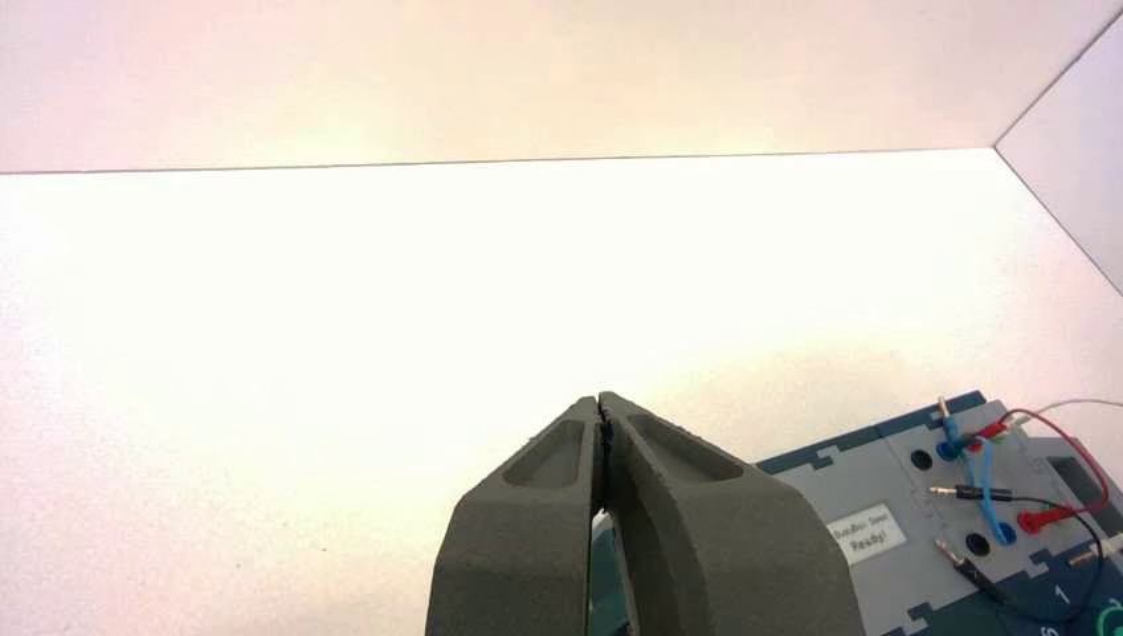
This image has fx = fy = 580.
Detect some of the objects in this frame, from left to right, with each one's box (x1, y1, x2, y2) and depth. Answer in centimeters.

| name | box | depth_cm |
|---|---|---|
| gray electronic task board | [759, 392, 1123, 636] | 36.5 |
| red cable | [976, 408, 1110, 534] | 36.2 |

